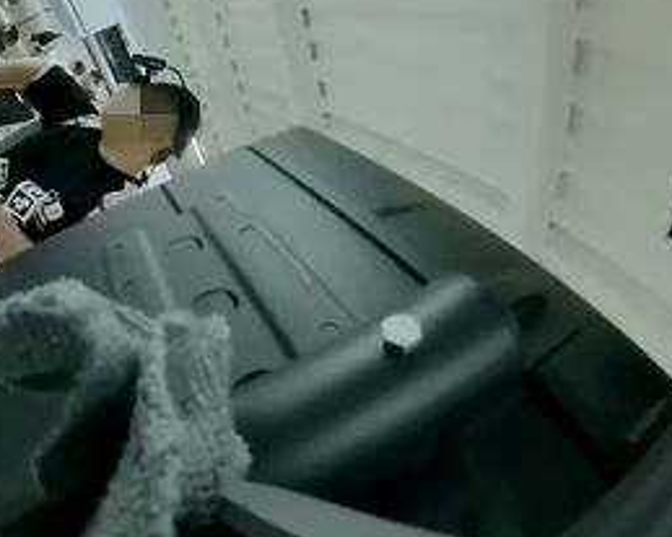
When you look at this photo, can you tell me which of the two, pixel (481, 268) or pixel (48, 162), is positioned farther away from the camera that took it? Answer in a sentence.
Comparing pixel (481, 268) with pixel (48, 162), the object at greater depth is pixel (48, 162).
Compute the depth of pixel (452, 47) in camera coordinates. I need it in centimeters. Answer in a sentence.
The distance between the lens and pixel (452, 47) is 172.0cm.
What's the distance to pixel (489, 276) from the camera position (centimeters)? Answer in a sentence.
The range from the camera to pixel (489, 276) is 36.0cm.
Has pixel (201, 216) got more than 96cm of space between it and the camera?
no
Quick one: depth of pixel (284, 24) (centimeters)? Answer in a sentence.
Measured from the camera, pixel (284, 24) is 243.3cm away.
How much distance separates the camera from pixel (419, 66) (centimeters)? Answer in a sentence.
The camera is separated from pixel (419, 66) by 195.0cm.
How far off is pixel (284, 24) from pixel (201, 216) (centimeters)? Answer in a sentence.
The real-world distance between pixel (201, 216) and pixel (284, 24) is approximately 253.2cm.
